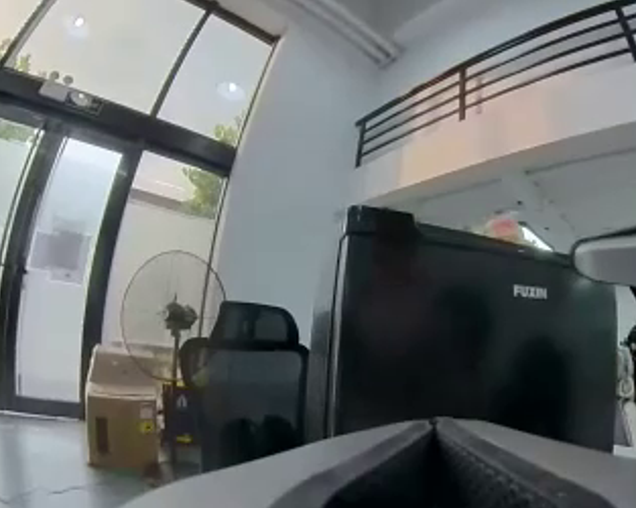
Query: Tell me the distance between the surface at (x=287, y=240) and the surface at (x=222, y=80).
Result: 6.7 feet
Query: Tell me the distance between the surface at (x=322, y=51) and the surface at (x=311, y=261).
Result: 9.3 feet
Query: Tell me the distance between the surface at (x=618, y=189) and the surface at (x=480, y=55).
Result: 6.6 feet
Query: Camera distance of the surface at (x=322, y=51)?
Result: 12.9 feet
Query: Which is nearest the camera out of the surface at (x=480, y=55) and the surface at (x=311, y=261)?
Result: the surface at (x=480, y=55)
